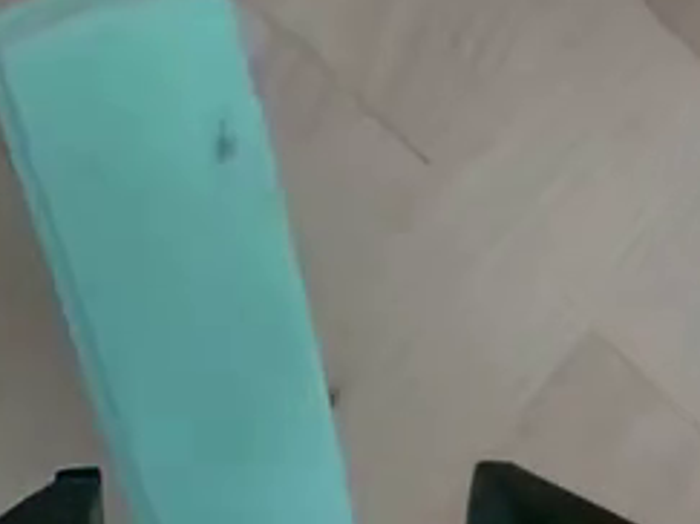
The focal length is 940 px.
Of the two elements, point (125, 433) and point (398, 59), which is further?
point (398, 59)

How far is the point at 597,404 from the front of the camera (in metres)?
0.194

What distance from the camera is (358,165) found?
0.559 feet

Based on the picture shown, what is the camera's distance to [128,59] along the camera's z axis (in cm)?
10.4

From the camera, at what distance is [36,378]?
15.4cm

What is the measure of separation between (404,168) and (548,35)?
0.117ft

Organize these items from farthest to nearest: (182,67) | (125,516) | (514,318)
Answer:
(514,318)
(125,516)
(182,67)

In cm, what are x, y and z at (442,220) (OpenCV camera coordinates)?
(1.6, -0.7, 17.7)

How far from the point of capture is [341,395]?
0.573ft

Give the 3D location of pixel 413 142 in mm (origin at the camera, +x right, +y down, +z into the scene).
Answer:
(10, -21, 174)

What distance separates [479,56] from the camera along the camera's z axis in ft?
0.577

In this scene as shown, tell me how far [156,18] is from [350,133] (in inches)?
2.68

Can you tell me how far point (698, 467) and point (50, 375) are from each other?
0.135 metres

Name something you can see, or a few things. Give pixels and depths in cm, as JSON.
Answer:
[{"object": "mint-green stapler", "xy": [177, 338], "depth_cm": 11.7}]

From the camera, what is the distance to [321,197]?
6.64 inches

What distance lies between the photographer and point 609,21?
184 millimetres

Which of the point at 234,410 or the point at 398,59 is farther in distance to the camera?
the point at 398,59
